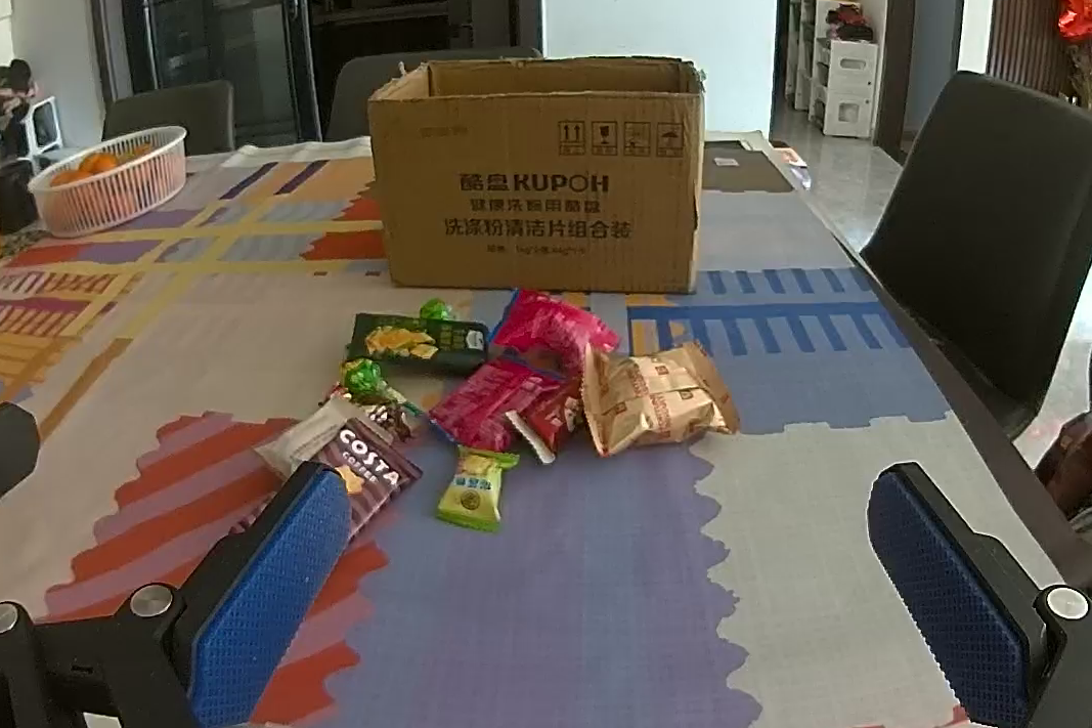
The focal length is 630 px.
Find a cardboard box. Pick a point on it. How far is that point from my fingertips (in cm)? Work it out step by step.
Where the fingertips would meet: pixel (615, 452), depth ≈ 12.9 cm
Cardboard box: pixel (518, 171), depth ≈ 41.8 cm
Forward = object depth − fingertip depth = 41.8 − 12.9 = 28.9 cm
Right of the fingertips ≈ -6.3 cm
Down from the fingertips ≈ -10.8 cm
Straight-line distance = √(forward² + right² + down²) = √(28.9² + (-6.3)² + (-10.8)²) = 31.5 cm
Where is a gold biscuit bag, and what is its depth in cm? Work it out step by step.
Pixel: (649, 397)
Edges: (650, 355), (666, 442)
Size in pixels = √((666 − 650)² + (442 − 355)²) = 88 px
Physical size ≈ 4.5 cm
Distance from the camera = focal length × physical size / size in pixels = 630 × 4.5 / 88 = 32.2 cm
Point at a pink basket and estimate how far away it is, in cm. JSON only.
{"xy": [91, 204], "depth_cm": 58.3}
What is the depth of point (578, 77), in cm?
52.3
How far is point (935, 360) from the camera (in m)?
0.377
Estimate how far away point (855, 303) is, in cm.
45.0
